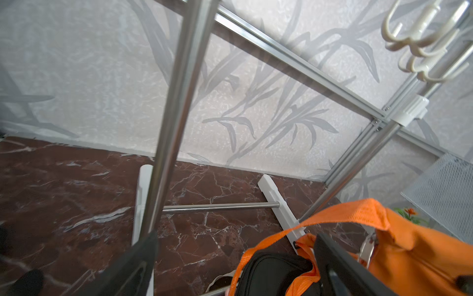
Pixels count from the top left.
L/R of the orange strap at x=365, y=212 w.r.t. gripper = right
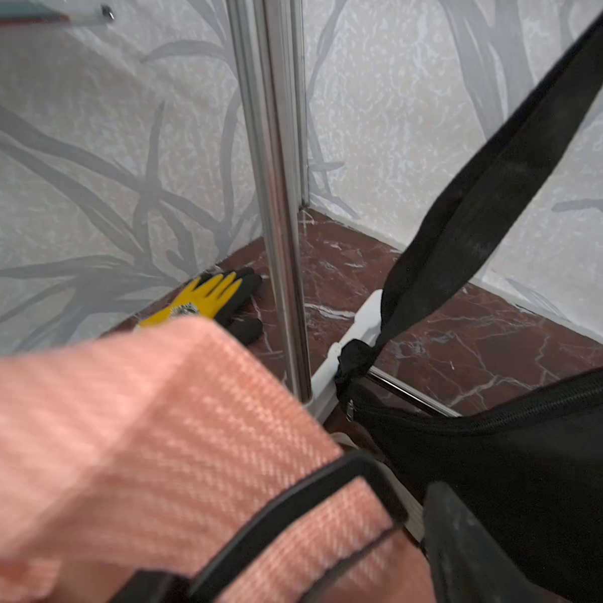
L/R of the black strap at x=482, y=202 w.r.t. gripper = right
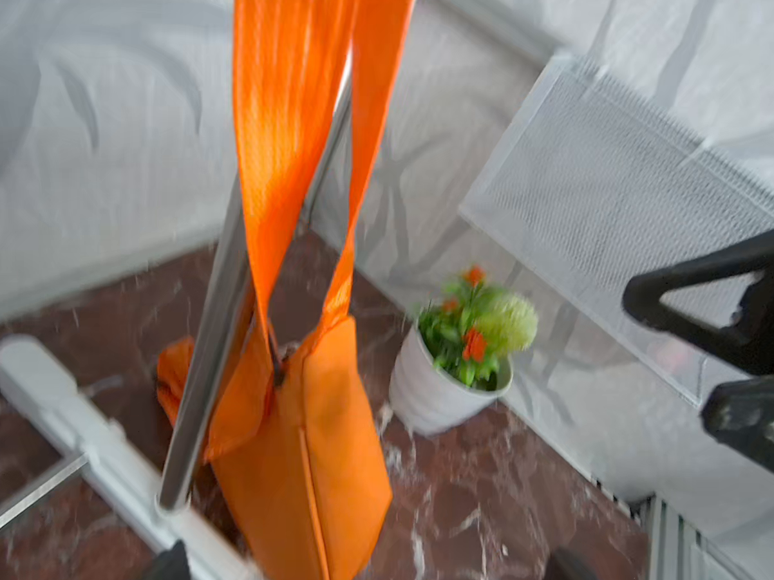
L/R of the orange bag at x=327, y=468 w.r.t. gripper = left
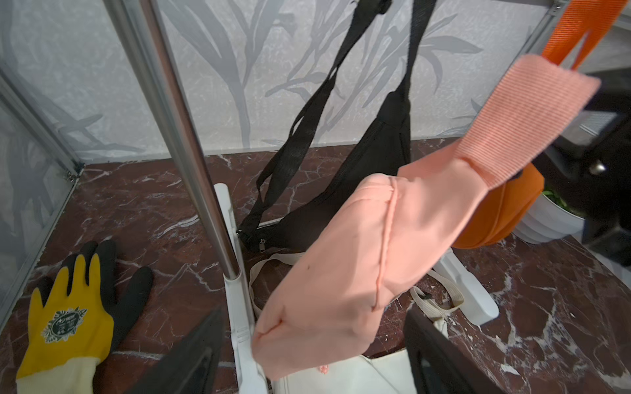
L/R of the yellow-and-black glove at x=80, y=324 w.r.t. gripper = left
